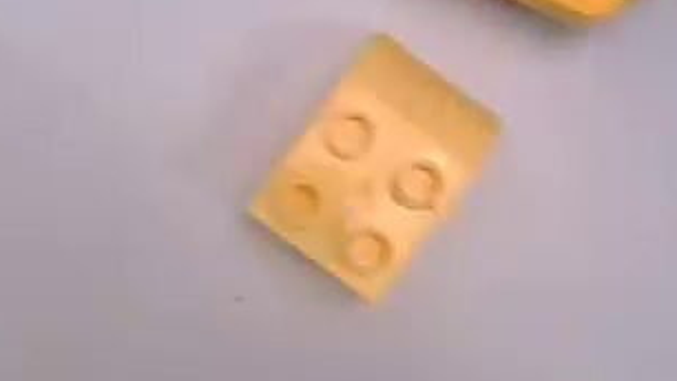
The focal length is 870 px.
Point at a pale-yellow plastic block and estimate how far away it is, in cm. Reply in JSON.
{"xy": [375, 176], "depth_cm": 16.6}
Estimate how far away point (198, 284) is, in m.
0.187
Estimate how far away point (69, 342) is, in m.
0.188
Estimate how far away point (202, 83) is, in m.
0.186
